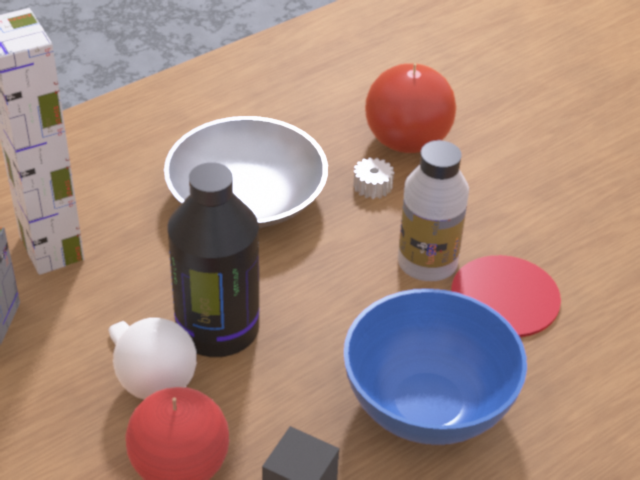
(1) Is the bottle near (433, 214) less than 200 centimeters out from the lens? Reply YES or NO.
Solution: YES.
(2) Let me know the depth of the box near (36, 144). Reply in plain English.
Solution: Judging by eye, the box near (36, 144) is 87.0 centimeters from the camera.
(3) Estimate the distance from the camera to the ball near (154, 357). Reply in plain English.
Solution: Relative to the camera, the ball near (154, 357) sits at a depth of 82.9 centimeters.
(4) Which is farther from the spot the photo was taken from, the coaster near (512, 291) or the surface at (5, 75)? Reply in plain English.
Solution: Comparing the coaster near (512, 291) with the surface at (5, 75), the object at greater depth is the coaster near (512, 291).
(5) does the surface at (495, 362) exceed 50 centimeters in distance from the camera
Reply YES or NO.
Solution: YES.
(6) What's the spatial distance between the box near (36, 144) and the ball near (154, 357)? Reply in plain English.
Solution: A straight line from the box near (36, 144) to the ball near (154, 357) would be 17.9 centimeters long.
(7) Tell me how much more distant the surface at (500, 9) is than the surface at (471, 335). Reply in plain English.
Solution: Measured from the camera, the surface at (500, 9) sits behind the surface at (471, 335) by 36.0 centimeters.
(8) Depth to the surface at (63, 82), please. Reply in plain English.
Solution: The depth of the surface at (63, 82) is 221.9 centimeters.
